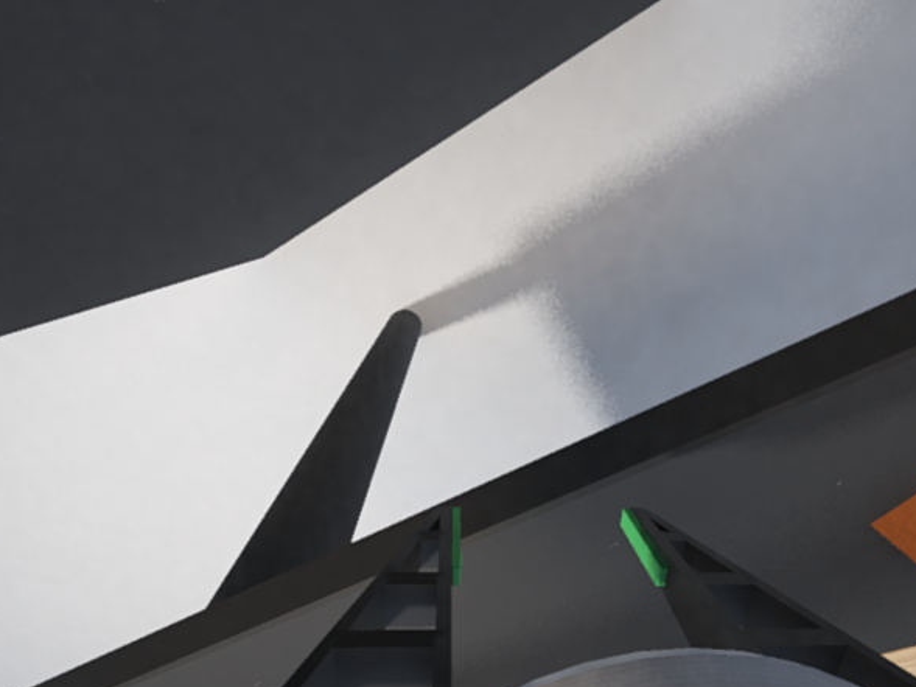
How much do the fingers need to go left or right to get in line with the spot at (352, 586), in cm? 7.2 left
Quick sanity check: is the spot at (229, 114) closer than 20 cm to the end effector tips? No
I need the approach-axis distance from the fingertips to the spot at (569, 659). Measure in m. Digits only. 0.031
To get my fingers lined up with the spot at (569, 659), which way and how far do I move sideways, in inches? 1.0 right
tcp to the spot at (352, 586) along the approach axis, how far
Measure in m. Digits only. 0.032
